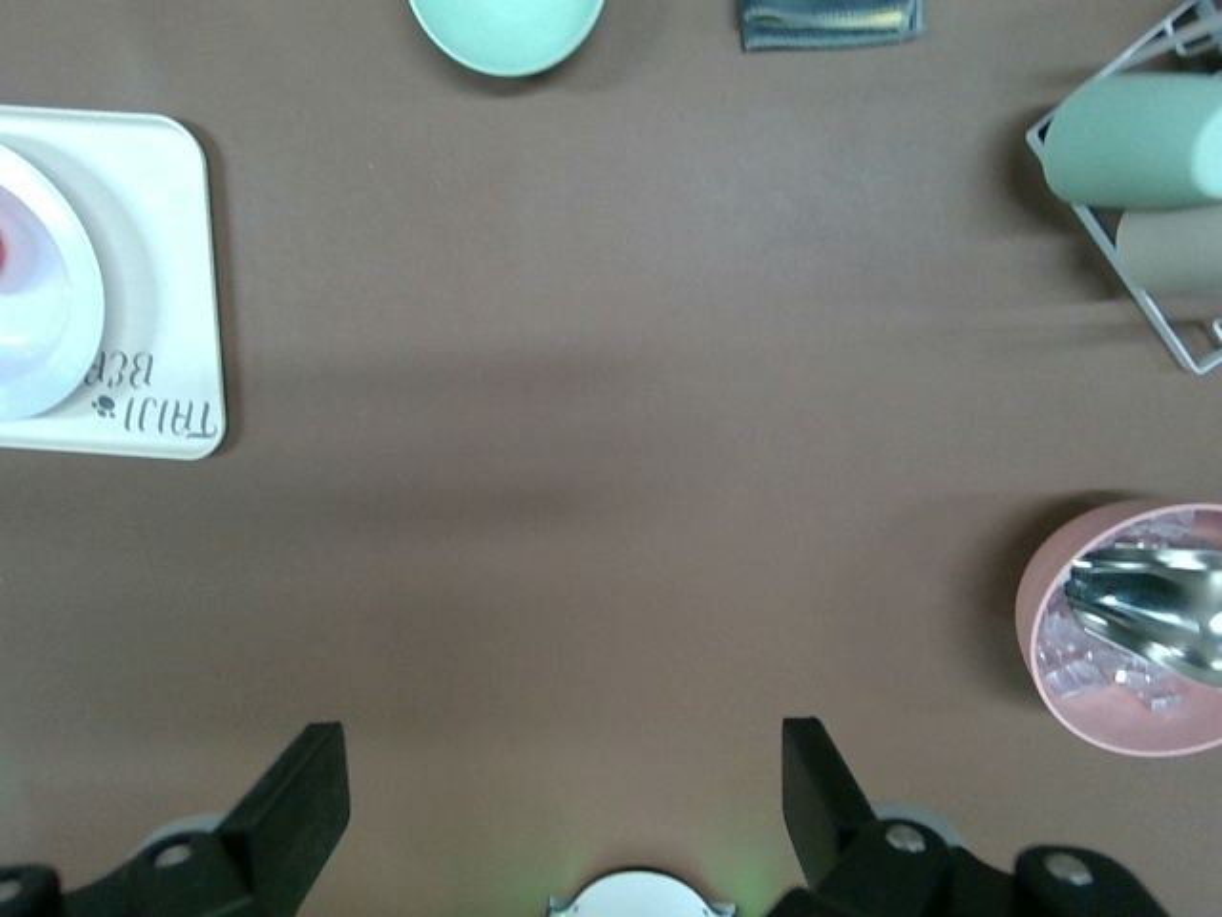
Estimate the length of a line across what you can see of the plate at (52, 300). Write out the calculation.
Actual size ≈ 17.7 cm
Edges: (52, 184), (52, 405)
Size in pixels = 405 − 184 = 221 px
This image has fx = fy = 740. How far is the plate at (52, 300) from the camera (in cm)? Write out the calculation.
Distance = focal length × actual size / size in pixels = 740 × 17.7 / 221 = 59.3 cm
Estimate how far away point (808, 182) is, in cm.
54.2
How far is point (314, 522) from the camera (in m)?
0.633
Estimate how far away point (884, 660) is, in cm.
63.2
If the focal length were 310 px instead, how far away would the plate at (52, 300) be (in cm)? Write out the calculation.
Distance = focal length × actual size / size in pixels = 310 × 17.7 / 221 = 24.8 cm
